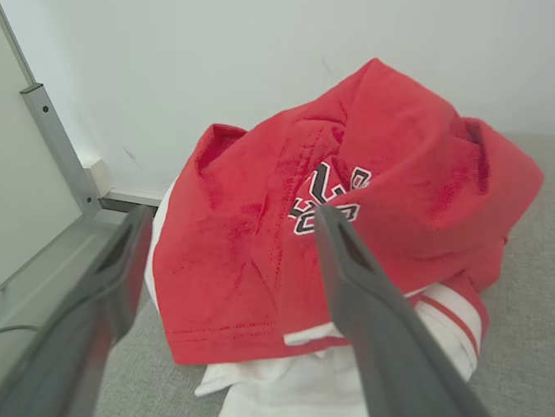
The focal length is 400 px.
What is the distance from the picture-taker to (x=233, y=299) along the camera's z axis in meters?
0.22

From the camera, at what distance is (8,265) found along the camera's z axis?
748mm

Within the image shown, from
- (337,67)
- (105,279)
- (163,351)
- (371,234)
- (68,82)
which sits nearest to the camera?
(105,279)

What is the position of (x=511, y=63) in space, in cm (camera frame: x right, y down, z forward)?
(29.5, -18.4, 53.4)

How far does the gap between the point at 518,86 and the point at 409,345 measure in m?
0.58

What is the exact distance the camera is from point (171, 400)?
0.23 meters

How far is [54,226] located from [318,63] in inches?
25.88

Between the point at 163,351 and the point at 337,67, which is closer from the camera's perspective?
the point at 163,351

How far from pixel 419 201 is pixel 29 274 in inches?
35.18

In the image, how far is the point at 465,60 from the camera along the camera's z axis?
54.9 cm

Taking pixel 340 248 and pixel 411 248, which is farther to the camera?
pixel 411 248

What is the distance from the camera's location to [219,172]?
0.24m

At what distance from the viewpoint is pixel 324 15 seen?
1.889ft

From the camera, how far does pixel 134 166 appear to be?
88.5 centimetres

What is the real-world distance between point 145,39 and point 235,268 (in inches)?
24.64

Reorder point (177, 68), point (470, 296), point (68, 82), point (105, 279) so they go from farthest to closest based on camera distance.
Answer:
point (68, 82) → point (177, 68) → point (470, 296) → point (105, 279)

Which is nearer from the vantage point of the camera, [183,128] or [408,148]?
[408,148]

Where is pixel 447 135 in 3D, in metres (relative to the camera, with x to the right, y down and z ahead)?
(0.071, -0.030, 0.176)

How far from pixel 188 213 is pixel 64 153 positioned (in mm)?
733

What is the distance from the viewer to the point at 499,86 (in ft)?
1.81

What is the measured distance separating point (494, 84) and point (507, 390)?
462 millimetres

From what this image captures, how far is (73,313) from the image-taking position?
7.0cm

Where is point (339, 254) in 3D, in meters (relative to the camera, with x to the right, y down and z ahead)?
(0.013, 0.010, 0.091)
